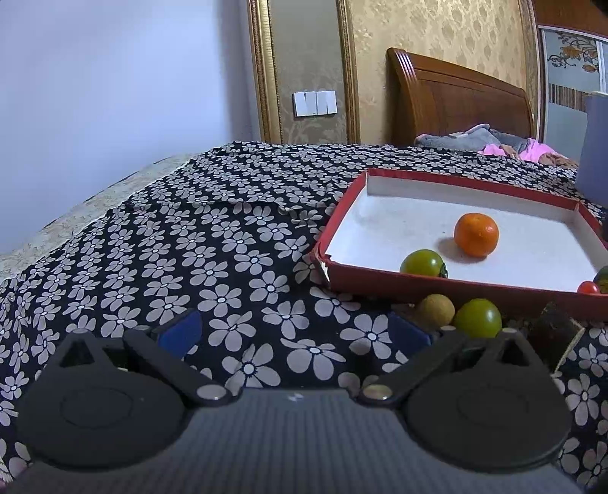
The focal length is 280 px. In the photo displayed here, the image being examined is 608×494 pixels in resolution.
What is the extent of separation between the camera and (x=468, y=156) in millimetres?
519

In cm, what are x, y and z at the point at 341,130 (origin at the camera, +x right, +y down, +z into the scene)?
(18.2, -43.8, 104.0)

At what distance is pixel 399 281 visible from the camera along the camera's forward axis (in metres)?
0.174

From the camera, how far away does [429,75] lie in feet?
3.526

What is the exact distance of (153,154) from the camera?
828 mm

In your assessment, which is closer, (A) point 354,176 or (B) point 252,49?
(A) point 354,176

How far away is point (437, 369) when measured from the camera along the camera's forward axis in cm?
6.4

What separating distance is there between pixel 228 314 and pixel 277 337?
0.045 m

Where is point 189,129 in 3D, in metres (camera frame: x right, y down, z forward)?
(-0.357, -0.384, 0.863)

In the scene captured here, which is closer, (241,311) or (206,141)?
(241,311)

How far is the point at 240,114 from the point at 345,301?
0.917 meters

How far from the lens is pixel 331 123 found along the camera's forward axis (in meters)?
1.009

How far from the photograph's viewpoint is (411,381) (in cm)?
6.2

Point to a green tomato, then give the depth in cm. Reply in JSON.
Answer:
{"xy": [424, 263], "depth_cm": 18.1}

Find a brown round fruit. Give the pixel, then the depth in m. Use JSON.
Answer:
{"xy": [435, 312], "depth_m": 0.154}

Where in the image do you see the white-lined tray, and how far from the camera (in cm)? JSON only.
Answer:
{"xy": [344, 213], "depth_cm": 26.9}

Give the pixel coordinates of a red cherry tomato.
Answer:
(588,287)

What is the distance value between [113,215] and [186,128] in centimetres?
57.7

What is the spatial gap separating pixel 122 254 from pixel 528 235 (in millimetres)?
465

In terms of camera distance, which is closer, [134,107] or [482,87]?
[134,107]

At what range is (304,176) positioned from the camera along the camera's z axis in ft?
1.515

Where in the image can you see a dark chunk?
(555, 334)
